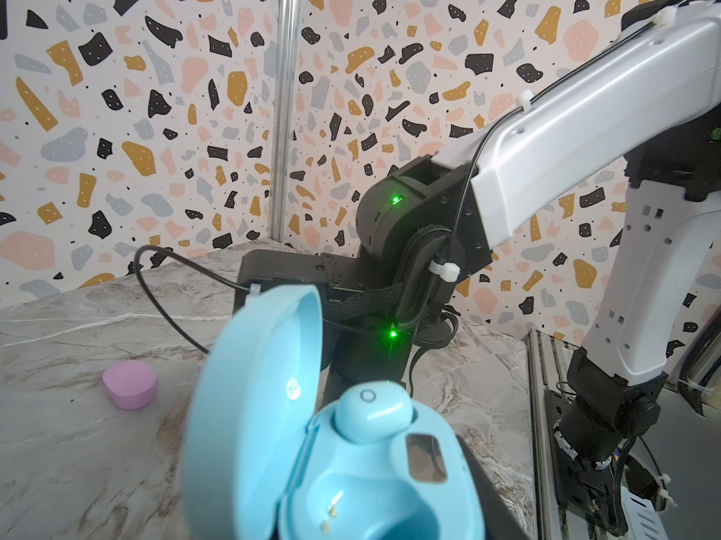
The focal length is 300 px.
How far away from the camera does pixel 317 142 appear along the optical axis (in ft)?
2.655

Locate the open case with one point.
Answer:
(253,398)

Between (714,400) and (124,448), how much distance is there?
94.6 cm

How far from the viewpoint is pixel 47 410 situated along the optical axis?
32.5 cm

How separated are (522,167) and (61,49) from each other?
1.986 ft

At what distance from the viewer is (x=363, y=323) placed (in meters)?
0.190

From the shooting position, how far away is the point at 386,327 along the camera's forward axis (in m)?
0.187

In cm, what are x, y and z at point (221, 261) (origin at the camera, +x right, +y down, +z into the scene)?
(-30.3, -1.6, 69.0)

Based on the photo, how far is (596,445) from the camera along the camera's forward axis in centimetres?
34.8

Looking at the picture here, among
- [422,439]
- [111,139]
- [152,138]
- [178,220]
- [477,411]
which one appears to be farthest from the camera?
[178,220]

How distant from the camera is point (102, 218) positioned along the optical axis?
1.782 ft

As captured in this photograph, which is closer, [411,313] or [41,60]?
[411,313]

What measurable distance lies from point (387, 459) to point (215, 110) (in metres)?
0.751

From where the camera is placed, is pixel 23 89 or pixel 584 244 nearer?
pixel 23 89

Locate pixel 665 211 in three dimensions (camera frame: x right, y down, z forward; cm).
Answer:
(26.3, -4.7, 24.4)

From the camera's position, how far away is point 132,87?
0.528 m

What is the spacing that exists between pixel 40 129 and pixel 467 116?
0.703 metres

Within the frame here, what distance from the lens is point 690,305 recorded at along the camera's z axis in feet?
1.738
